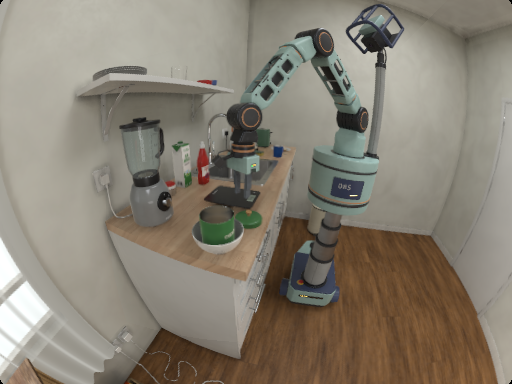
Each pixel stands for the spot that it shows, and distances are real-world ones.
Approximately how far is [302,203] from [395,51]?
2.204m

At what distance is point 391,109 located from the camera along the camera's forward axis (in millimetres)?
1598

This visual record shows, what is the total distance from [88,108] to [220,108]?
1.153 metres

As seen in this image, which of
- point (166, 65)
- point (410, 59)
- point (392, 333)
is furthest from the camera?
point (410, 59)

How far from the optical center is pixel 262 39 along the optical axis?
1665 millimetres

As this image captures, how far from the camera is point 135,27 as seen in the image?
494 millimetres

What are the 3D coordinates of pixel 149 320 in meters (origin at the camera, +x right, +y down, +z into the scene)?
(-0.666, 0.803, 0.877)

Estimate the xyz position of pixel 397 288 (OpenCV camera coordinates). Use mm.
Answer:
(1319, 899, 1281)

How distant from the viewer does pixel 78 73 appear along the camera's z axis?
1.173 ft

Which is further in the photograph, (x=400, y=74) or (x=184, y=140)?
(x=400, y=74)

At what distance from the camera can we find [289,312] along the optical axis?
1.205 m

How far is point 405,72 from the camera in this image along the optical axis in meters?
1.362

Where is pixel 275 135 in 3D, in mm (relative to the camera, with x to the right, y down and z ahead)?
(221, -639, 2096)

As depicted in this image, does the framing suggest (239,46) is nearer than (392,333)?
No

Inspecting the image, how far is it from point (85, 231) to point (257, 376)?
1.169 metres

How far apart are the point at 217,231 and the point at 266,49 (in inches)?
82.36

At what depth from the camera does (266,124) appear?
207.2 centimetres

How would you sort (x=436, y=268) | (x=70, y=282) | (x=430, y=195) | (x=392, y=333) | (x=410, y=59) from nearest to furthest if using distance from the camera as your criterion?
(x=70, y=282), (x=392, y=333), (x=410, y=59), (x=436, y=268), (x=430, y=195)

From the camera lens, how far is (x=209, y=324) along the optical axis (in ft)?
2.287

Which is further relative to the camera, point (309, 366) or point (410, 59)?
point (410, 59)

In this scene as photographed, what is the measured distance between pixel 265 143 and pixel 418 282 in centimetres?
217.5

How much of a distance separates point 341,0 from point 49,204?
112.20 inches

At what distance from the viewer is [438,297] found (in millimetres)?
1043
